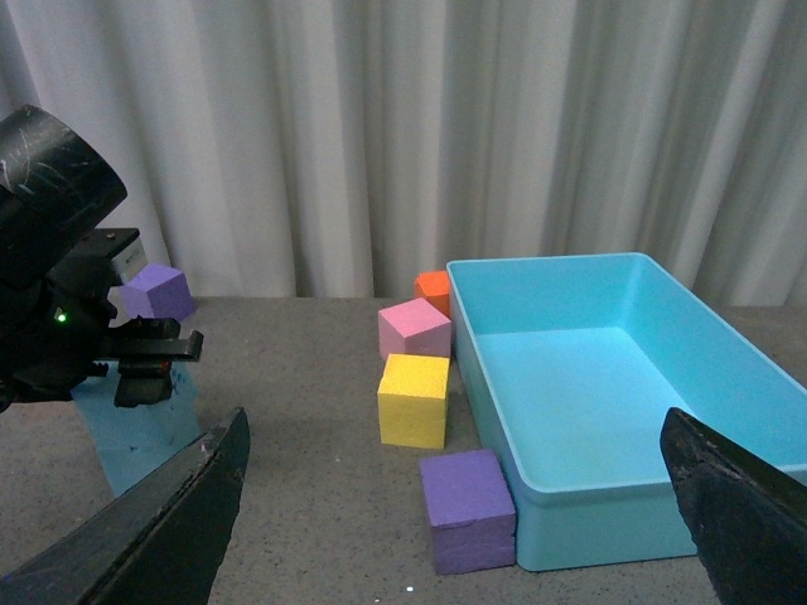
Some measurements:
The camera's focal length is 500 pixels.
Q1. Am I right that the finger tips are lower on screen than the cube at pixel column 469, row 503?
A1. no

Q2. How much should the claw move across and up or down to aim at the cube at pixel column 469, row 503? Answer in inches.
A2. right: 1.4 inches, then down: 8.5 inches

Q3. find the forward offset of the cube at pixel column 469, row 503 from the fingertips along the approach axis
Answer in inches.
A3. ~6.0 inches

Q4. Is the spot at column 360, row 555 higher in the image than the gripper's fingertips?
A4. no

